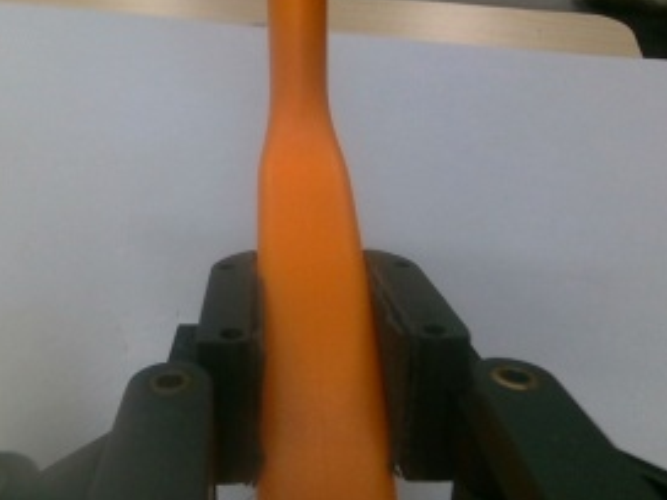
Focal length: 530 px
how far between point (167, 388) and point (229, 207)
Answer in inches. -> As the crow flies, point (167, 388) to point (229, 207) is 6.6 in.
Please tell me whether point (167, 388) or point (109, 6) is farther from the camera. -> Of point (167, 388) and point (109, 6), the more distant from the viewpoint is point (109, 6).
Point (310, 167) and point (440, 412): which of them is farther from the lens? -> Of point (310, 167) and point (440, 412), the more distant from the viewpoint is point (310, 167).
